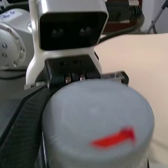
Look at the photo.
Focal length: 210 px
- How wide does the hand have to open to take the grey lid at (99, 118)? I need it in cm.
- about 4.6 cm
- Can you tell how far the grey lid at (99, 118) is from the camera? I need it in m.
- about 0.083 m
